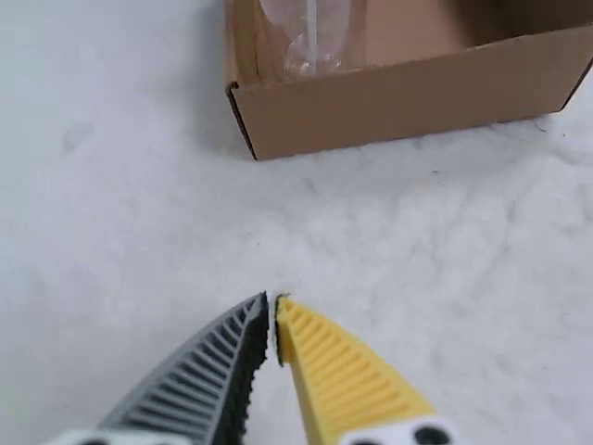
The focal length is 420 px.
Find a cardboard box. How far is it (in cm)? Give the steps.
Pixel: (451, 64)
Opposite edges: (227, 79), (581, 79)
Apparent size = 581 − 227 = 354 px
Real size ≈ 15.4 cm
Depth = focal length × real size ÷ apparent size = 420 × 15.4 ÷ 354 = 18.3 cm
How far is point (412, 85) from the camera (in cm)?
18.3
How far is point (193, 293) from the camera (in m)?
0.189
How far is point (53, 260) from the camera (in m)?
0.207
